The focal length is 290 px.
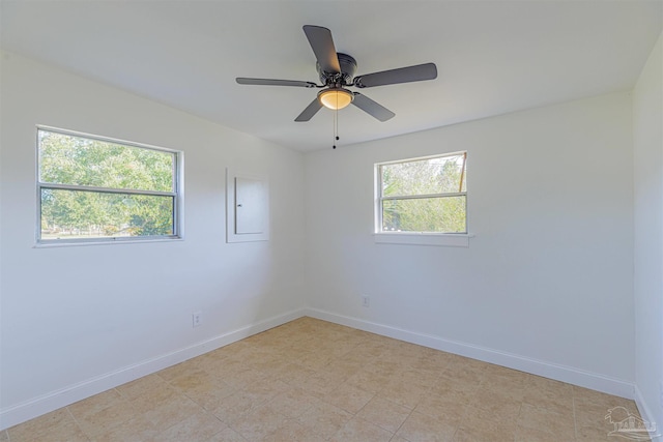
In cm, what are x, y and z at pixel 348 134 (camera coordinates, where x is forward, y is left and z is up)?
(324, -19, 97)

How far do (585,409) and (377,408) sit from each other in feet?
4.73

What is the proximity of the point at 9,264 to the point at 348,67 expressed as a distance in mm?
2466

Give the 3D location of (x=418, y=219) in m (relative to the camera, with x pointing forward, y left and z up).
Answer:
(3.21, -0.95, 0.01)

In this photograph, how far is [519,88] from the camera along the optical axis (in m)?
2.18

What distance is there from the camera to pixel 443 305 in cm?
298

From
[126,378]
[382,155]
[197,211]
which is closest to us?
[126,378]

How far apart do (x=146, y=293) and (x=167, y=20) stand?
206 centimetres

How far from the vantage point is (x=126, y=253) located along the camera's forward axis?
2.38m

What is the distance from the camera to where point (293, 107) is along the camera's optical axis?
2561 millimetres

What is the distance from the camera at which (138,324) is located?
2439 millimetres

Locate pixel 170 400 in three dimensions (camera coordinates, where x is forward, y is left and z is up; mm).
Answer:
(2133, 1179, -1311)

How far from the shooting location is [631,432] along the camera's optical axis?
179 cm

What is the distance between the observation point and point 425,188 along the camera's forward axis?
10.4ft

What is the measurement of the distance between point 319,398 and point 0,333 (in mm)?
2090

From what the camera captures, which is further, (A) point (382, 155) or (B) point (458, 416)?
(A) point (382, 155)

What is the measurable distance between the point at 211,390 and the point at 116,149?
82.2 inches

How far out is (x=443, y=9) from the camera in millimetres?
1436

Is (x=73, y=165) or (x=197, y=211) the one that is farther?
(x=197, y=211)

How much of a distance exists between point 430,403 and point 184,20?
2845 mm

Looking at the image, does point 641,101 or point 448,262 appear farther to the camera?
point 448,262

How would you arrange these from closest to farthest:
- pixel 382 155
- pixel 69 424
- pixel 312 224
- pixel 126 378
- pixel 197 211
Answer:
1. pixel 69 424
2. pixel 126 378
3. pixel 197 211
4. pixel 382 155
5. pixel 312 224

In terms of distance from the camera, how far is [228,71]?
2.01m
